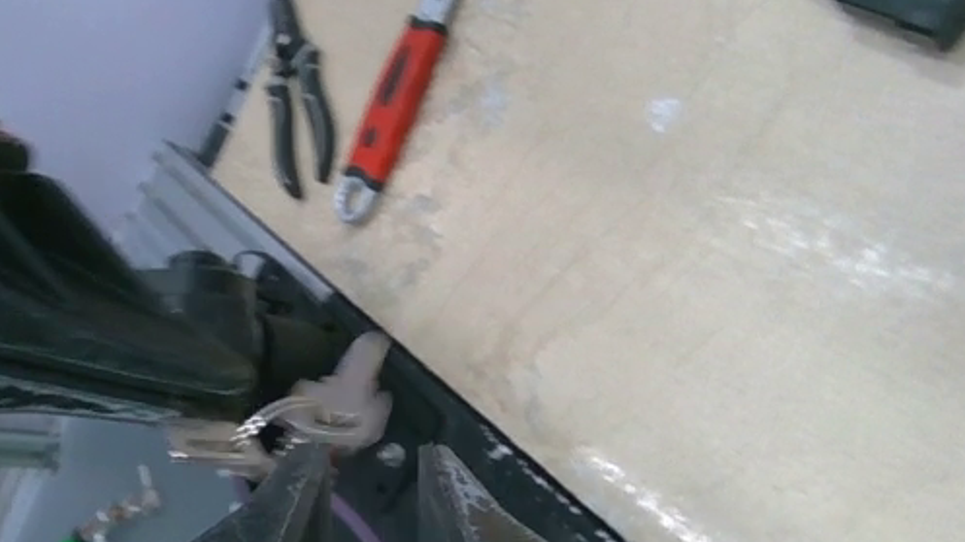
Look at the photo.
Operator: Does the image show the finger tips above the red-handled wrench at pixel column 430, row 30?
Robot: no
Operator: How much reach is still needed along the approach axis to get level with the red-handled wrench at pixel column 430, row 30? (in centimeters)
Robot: about 39.7 centimetres
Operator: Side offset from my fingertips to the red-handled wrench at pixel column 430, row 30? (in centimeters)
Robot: right by 3.0 centimetres
